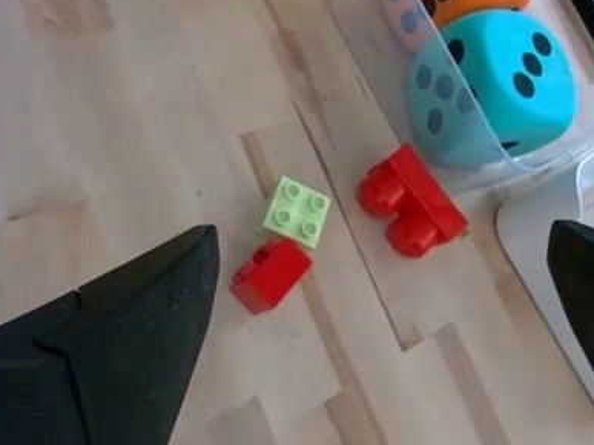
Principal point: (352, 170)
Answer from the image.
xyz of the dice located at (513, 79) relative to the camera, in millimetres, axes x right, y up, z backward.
97, 52, -296
